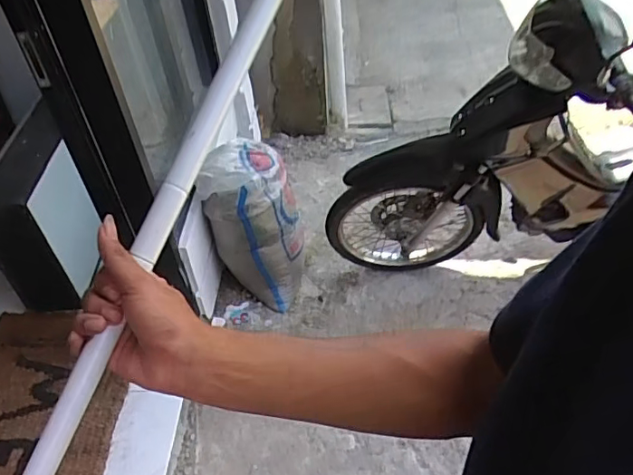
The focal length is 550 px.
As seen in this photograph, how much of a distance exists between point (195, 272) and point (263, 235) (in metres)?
0.260

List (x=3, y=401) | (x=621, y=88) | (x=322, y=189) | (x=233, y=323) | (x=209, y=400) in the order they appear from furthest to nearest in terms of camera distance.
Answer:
1. (x=322, y=189)
2. (x=233, y=323)
3. (x=3, y=401)
4. (x=621, y=88)
5. (x=209, y=400)

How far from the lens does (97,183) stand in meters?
1.400

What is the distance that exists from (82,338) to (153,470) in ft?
4.064

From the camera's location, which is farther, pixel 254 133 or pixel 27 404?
pixel 254 133

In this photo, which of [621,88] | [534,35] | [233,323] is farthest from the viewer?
[233,323]

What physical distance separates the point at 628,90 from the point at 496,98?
36.3cm

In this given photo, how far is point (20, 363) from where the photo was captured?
5.694 feet

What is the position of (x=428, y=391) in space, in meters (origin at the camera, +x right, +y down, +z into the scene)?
(0.086, 0.119, 0.427)

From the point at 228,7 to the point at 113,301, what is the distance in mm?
2313

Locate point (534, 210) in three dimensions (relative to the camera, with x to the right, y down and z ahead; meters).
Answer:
(0.665, -0.076, 1.794)

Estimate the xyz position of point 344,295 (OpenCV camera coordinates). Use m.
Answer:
(0.100, 0.217, 2.040)

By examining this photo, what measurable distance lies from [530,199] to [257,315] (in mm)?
956

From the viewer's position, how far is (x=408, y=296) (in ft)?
6.622

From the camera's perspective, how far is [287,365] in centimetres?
40.7

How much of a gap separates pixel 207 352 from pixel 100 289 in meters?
0.098

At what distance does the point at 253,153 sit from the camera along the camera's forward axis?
1.871 meters

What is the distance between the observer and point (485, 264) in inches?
84.64

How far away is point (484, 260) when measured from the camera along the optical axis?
7.083 ft

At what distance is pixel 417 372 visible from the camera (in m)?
0.428

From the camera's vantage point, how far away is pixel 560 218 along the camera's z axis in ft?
5.978

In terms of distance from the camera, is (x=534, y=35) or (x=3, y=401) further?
(x=3, y=401)

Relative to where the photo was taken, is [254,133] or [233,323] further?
[254,133]
